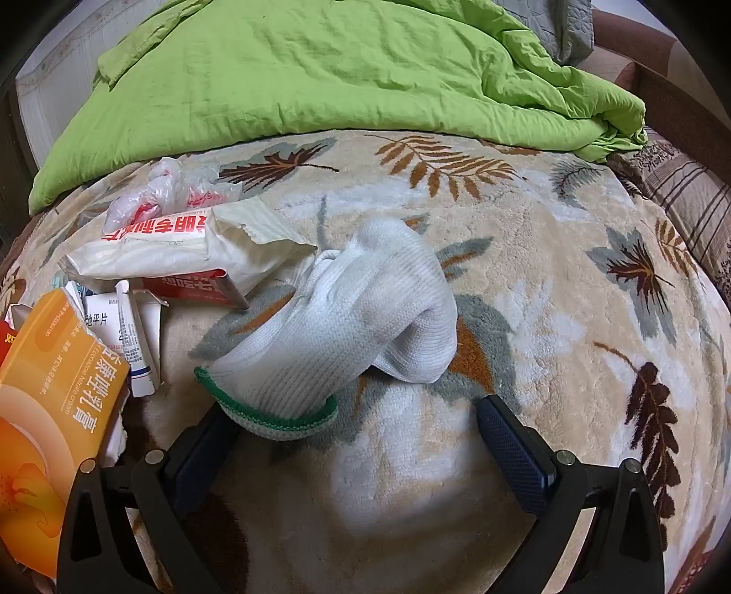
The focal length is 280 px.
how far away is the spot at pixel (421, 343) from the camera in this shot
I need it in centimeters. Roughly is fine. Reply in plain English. Its depth is about 9 cm.
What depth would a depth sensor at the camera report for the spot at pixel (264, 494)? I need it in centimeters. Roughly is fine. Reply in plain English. Looks like 8 cm.
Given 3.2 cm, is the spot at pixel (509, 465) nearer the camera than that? No.
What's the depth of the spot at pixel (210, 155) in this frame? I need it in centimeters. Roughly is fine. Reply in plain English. Around 27 cm.
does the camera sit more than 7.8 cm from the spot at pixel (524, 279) Yes.
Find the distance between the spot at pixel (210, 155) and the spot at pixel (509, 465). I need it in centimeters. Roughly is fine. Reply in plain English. roughly 40 cm
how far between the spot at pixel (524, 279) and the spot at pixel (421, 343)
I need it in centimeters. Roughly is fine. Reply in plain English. About 9 cm apart.
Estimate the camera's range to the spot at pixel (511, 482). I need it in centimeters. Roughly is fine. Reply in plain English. 7 cm from the camera.
